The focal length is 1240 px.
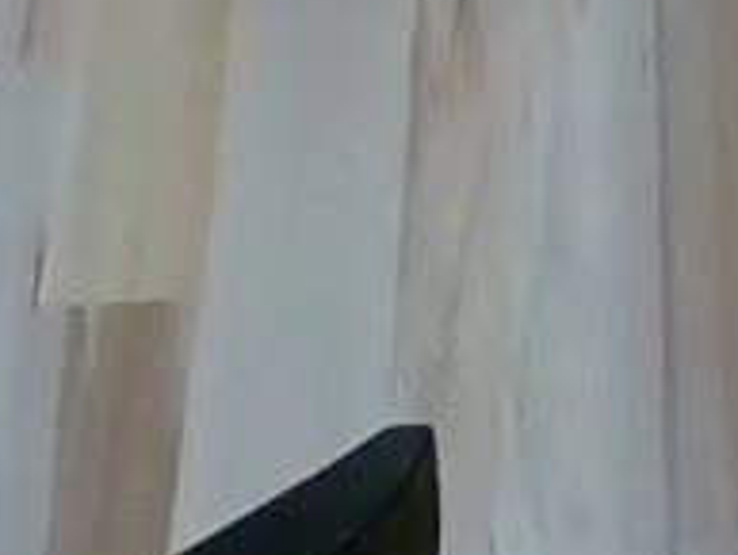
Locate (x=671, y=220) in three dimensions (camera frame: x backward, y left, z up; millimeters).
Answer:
(-238, -60, 11)

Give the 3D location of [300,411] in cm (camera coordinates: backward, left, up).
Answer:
(-25.5, 1.2, -2.7)

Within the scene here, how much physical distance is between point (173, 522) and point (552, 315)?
0.085 m

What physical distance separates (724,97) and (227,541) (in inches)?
7.29

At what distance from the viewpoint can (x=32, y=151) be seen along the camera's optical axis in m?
0.303

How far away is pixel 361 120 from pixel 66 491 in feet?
0.319

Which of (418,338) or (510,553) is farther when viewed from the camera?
(418,338)

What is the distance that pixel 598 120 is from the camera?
9.91 inches

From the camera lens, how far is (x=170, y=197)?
0.934ft

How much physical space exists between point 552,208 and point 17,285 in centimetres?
12.1

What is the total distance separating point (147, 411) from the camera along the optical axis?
26.8cm

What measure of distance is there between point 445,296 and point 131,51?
0.102m

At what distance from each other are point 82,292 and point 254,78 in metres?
0.059

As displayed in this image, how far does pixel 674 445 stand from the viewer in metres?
0.223

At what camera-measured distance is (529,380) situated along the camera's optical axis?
239 millimetres

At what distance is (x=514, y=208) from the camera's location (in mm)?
252

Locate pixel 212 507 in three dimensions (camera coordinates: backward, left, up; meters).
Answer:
(-0.255, 0.029, -0.045)

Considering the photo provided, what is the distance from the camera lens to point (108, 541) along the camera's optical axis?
261mm

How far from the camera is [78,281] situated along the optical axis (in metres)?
0.286
